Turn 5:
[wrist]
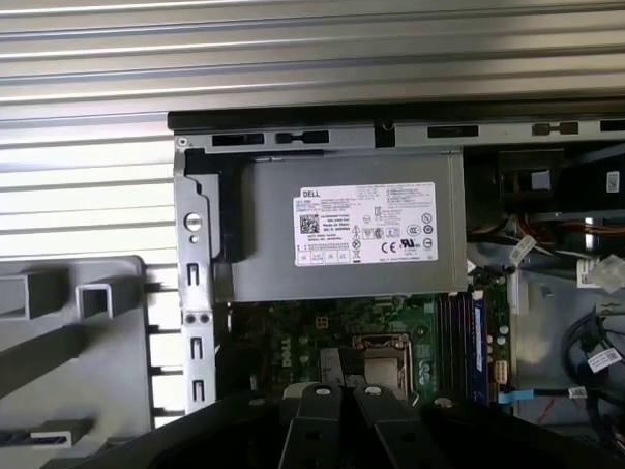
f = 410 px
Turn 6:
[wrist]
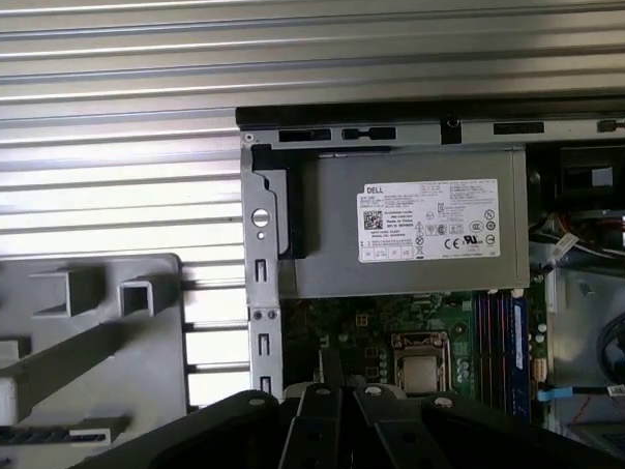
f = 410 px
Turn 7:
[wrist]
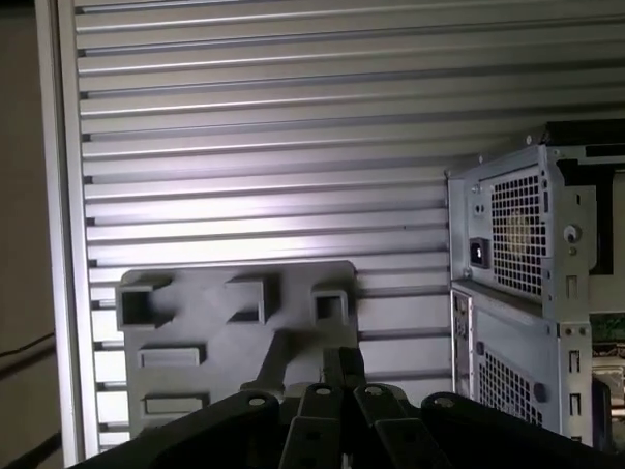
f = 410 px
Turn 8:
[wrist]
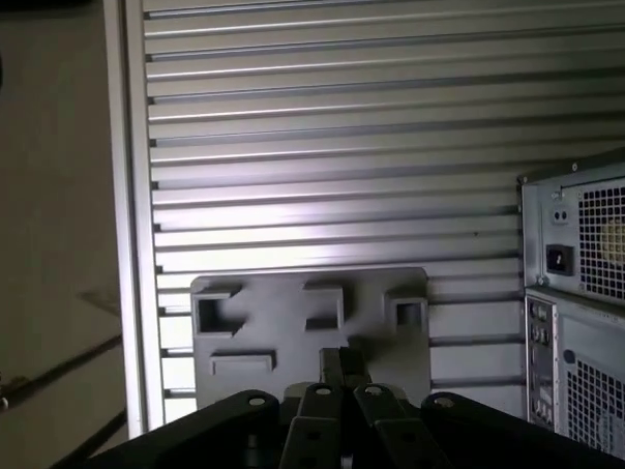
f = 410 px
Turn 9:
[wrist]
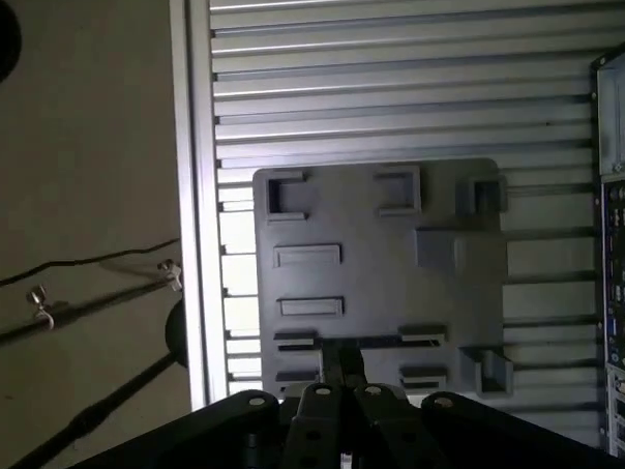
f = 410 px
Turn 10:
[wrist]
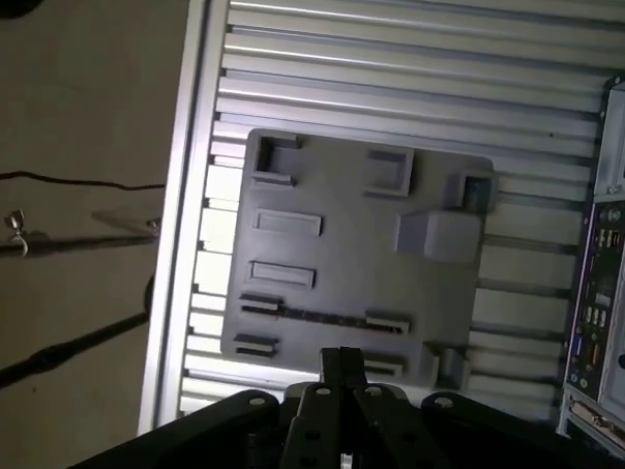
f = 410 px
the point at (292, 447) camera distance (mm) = 82
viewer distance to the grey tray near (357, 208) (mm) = 359
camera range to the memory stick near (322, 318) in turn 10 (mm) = 360
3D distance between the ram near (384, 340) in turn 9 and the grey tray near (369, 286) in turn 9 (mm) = 50
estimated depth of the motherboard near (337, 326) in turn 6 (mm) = 367
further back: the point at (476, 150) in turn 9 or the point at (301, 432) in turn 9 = point at (476, 150) in turn 9
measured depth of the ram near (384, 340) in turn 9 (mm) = 362
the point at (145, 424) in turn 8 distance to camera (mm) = 388
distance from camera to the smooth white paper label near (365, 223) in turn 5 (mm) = 224
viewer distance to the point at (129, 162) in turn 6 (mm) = 374
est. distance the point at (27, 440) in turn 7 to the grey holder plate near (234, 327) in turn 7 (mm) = 1259
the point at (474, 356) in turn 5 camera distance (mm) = 356
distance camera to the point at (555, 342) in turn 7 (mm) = 208
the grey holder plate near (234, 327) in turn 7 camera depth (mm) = 373
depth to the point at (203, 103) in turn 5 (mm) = 372
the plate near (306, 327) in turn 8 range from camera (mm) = 349
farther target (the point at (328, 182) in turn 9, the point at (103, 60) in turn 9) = point at (103, 60) in turn 9
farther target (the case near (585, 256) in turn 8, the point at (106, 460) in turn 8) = case near (585, 256) in turn 8
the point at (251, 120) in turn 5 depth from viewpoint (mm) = 211
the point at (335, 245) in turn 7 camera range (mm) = 377
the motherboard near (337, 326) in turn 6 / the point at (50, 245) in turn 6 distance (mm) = 277
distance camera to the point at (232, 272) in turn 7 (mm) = 374
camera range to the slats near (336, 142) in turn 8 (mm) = 375
